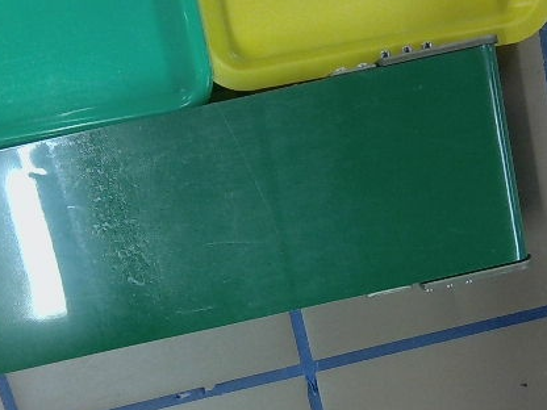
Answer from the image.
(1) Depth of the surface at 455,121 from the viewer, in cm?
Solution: 40.6 cm
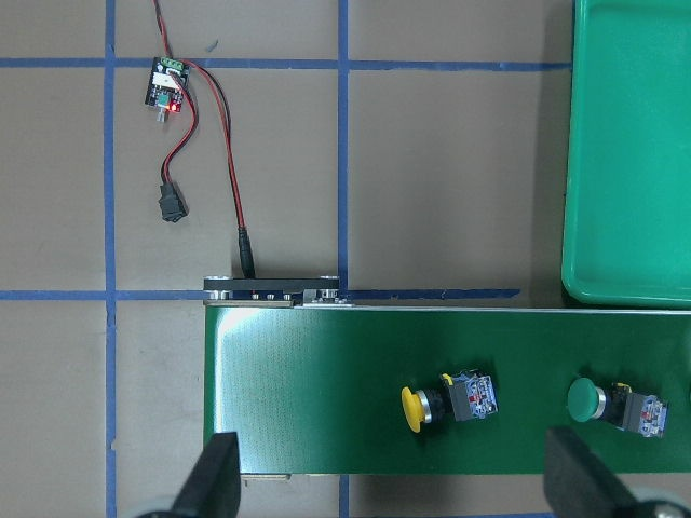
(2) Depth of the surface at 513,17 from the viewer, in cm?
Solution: 48.9 cm
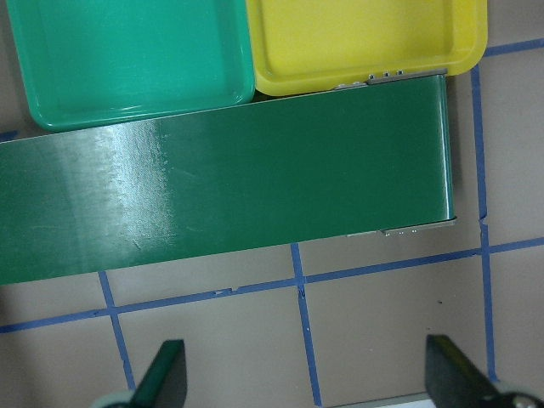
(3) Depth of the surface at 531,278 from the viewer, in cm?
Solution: 51.1 cm
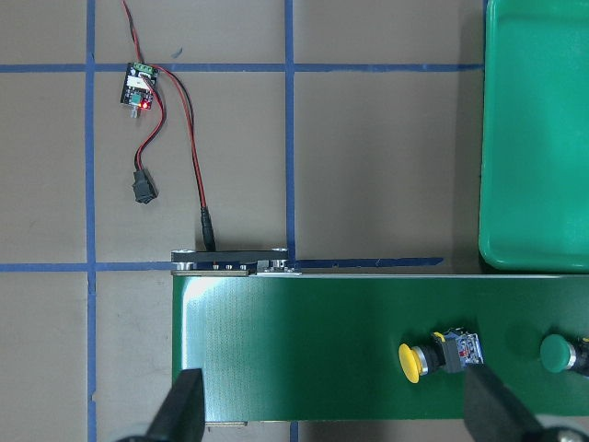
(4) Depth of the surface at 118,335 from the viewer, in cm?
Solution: 50.4 cm
